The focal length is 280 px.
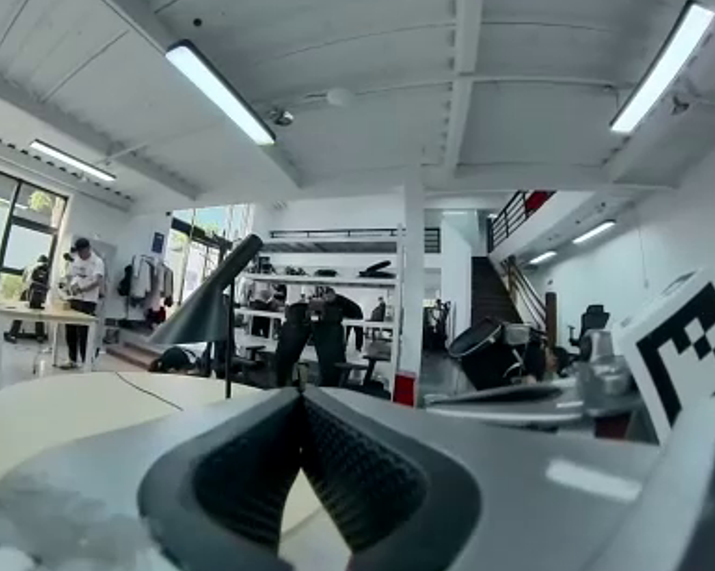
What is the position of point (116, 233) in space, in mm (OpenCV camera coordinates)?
(-3391, -664, 3004)

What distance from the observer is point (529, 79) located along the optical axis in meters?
1.288

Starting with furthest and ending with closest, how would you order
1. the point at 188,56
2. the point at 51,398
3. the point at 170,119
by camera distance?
the point at 170,119, the point at 188,56, the point at 51,398

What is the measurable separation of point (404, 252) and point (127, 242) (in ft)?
12.541

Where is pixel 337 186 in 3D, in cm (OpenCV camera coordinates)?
(-17.5, -99.9, 274.1)

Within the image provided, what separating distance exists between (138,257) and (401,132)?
12.728ft

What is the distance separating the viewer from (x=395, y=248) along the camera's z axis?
2.378 meters

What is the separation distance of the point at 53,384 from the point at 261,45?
1.816m

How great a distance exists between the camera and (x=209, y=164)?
95.91 inches

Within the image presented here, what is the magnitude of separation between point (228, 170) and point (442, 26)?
2.359 metres

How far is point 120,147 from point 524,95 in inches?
137.00

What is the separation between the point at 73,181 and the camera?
7.398ft

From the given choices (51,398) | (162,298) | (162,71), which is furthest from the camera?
(162,298)

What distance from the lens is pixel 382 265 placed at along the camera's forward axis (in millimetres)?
2441

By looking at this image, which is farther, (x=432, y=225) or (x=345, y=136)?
(x=432, y=225)

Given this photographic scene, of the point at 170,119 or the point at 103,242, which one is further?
the point at 103,242

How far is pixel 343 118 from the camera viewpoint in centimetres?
188.5

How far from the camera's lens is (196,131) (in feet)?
6.095

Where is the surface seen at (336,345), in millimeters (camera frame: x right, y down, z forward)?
(-145, 428, 2017)

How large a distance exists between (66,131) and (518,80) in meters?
3.517

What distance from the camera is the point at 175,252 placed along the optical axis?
378.0 centimetres

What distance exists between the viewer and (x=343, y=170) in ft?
8.864

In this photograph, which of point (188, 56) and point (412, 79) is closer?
point (188, 56)
